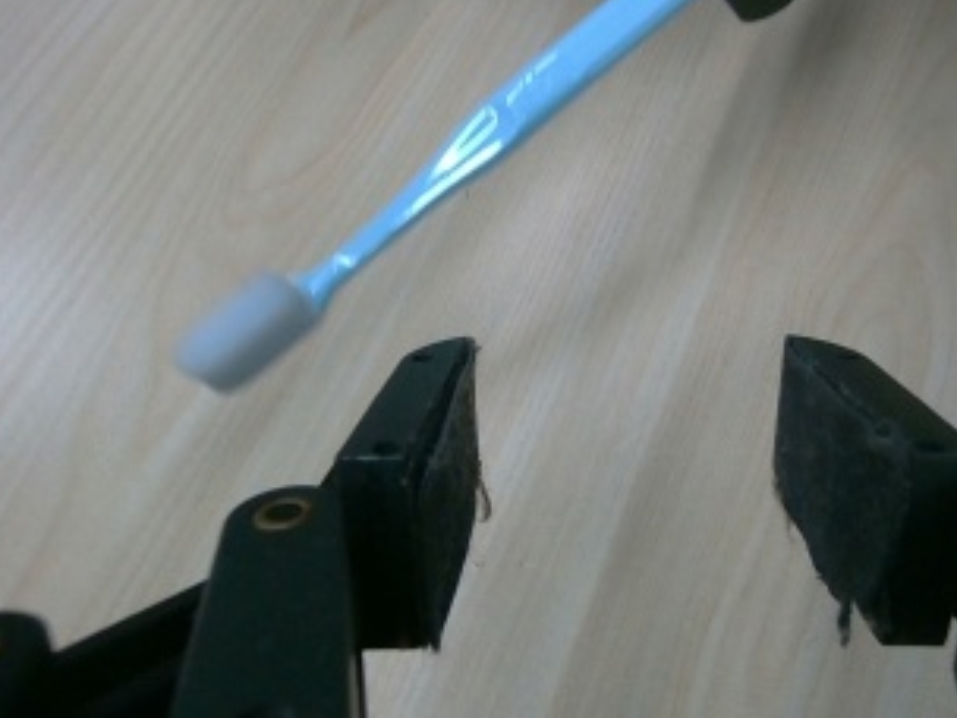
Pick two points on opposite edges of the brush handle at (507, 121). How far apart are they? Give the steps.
Actual size: about 1.2 cm
Opposite edges: (489, 100), (523, 141)
Size in the image = sqrt((523 - 489)^2 + (141 - 100)^2) = 53 px
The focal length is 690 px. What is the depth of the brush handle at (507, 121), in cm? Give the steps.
Distance = focal length * actual size / size in the image = 690 * 1.2 / 53 = 15.6 cm
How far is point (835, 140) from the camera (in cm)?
20.4
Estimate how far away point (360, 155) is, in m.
0.221
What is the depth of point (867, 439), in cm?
7.7
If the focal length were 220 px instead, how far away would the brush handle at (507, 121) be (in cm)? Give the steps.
Distance = focal length * actual size / size in the image = 220 * 1.2 / 53 = 5.0 cm
